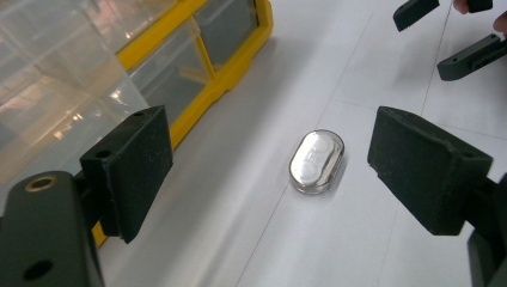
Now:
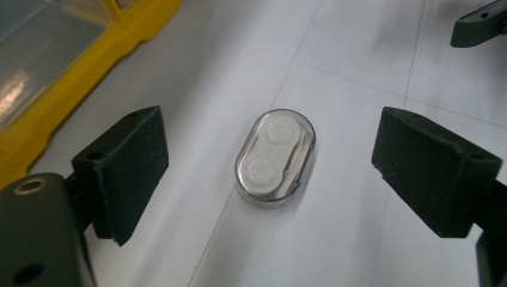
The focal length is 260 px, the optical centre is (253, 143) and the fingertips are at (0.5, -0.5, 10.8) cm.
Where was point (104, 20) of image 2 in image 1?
[205, 80]
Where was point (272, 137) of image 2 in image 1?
[314, 148]
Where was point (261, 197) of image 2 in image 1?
[306, 185]
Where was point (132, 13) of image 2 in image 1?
[222, 73]
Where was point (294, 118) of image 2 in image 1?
[330, 136]
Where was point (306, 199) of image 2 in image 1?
[339, 190]
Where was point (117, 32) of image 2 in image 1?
[212, 87]
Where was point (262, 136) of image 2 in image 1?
[307, 147]
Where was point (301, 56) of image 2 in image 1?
[337, 94]
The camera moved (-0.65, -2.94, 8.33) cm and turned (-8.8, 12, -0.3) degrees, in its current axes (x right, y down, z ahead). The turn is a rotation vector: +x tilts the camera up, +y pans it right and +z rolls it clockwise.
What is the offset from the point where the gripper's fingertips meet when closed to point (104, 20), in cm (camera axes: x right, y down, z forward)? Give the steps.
In image 1: (205, 80)
Lens distortion: small
Corrected for the turn = (205, 80) rotated by (8.8, -12, 0.3) degrees = (142, 29)
Parallax in x = 142 - 104 = 38 px
Pixels from centre = 142 - 253 = -111 px
Depth = (focal length * move right - pixels from centre * move ahead) / parallax = (260 * (-0.65) - (-111) * 8.33) / 38 = (-169 - (-924.63)) / 38 = 755.63 / 38 = 19.9 cm
Right of the camera = (x - centre x) * depth / focal length = (104 - 253) * 19.9 / 260 = -11.4 cm
Down from the camera = (y - centre y) * depth / focal length = (20 - 143) * 19.9 / 260 = -9.4 cm
Offset = (right, down, depth) - fingertips = (-11.4, -9.4, 19.9) - (0.5, -0.5, 10.8) = (-11.9, -8.9, 9.1) cm
Between the fingers? no
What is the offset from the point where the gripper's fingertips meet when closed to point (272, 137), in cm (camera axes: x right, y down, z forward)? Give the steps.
In image 1: (314, 148)
Lens distortion: small
Corrected for the turn = (314, 148) rotated by (8.8, -12, 0.3) degrees = (259, 108)
Parallax in y = 108 - 137 = -29 px
Pixels from centre = 108 - 143 = -35 px
Depth = (focal length * move down - pixels from centre * move ahead) / parallax = (260 * (-2.94) - (-35) * 8.33) / (-29) = (-764.4 - (-291.55)) / (-29) = -472.85 / (-29) = 16.3 cm
Right of the camera = (x - centre x) * depth / focal length = (272 - 253) * 16.3 / 260 = 1.2 cm
Down from the camera = (y - centre y) * depth / focal length = (137 - 143) * 16.3 / 260 = -0.4 cm
Offset = (right, down, depth) - fingertips = (1.2, -0.4, 16.3) - (0.5, -0.5, 10.8) = (0.7, 0.1, 5.5) cm
Between the fingers? no
